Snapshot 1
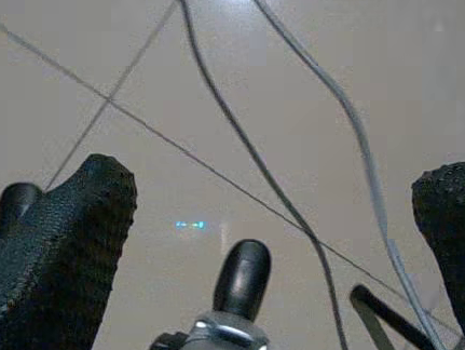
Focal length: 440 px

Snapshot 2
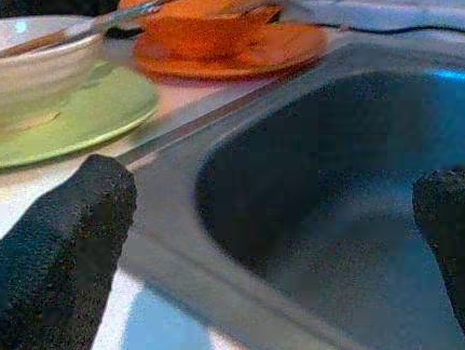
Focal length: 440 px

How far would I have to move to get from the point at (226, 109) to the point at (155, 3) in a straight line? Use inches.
4.0
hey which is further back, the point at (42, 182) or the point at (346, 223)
point at (346, 223)
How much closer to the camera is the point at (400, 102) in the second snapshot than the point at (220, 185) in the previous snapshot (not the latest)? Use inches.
8.9
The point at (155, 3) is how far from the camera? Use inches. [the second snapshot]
13.2
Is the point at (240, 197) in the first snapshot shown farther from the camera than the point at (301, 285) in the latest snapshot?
yes
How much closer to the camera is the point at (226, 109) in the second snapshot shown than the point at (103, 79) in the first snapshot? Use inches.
11.7
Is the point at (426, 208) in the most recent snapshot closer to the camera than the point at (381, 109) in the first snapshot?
yes
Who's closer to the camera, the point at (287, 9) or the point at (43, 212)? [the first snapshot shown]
point at (43, 212)
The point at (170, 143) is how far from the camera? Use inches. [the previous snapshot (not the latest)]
26.3
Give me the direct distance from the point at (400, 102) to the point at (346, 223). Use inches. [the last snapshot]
5.6
